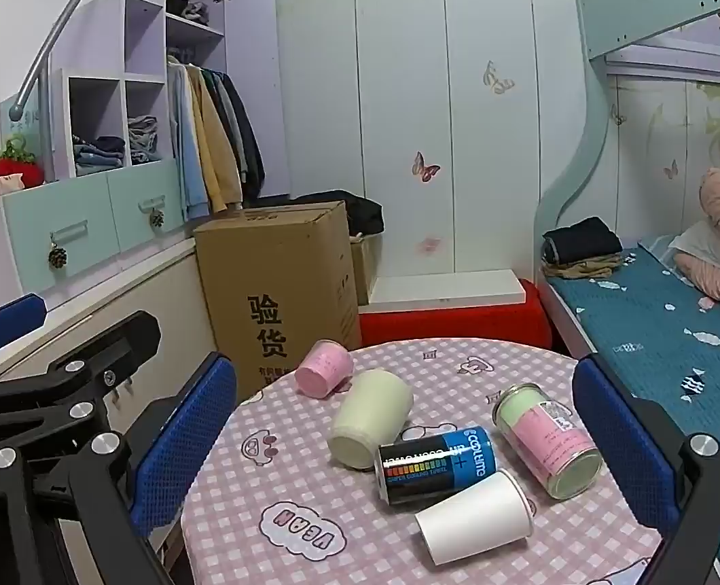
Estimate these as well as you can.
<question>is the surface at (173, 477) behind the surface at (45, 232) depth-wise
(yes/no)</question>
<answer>No</answer>
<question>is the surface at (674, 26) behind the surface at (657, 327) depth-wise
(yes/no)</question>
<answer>No</answer>
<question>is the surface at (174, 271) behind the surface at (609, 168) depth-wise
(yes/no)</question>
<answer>No</answer>
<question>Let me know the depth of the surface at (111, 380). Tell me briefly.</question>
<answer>The surface at (111, 380) appears at a camera distance of 11.8 cm.</answer>
